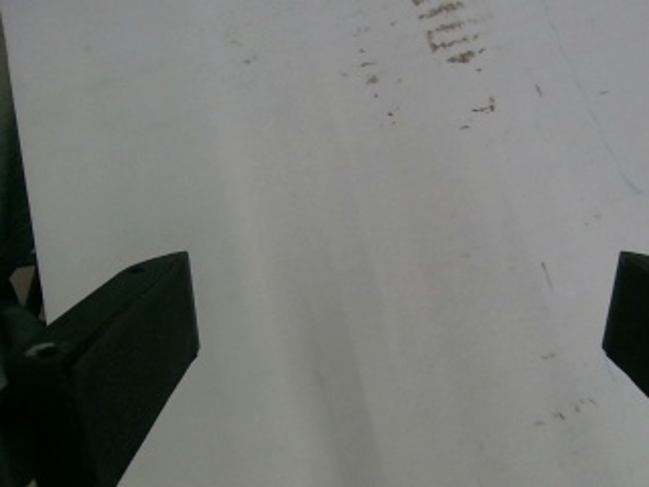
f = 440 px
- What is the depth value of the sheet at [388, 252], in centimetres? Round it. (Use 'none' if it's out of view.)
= 22
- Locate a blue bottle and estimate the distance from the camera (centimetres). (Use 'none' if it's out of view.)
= none
